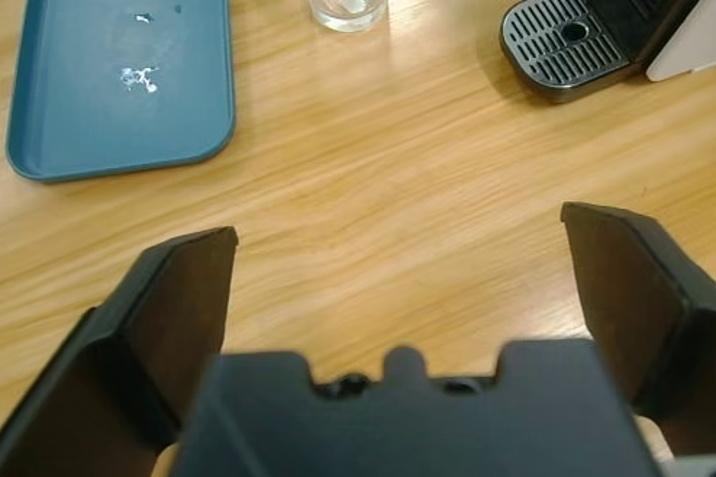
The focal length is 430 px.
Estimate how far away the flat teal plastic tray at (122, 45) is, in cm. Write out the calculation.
Actual size: about 17.3 cm
Edge pixels: (16, 55), (231, 45)
Size in pixels = sqrt((231 - 16)^2 + (55 - 45)^2) = 215 px
Depth = focal length * actual size / size in pixels = 430 * 17.3 / 215 = 34.6 cm
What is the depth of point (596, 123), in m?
0.329
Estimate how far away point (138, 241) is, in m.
0.305
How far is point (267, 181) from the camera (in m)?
0.318
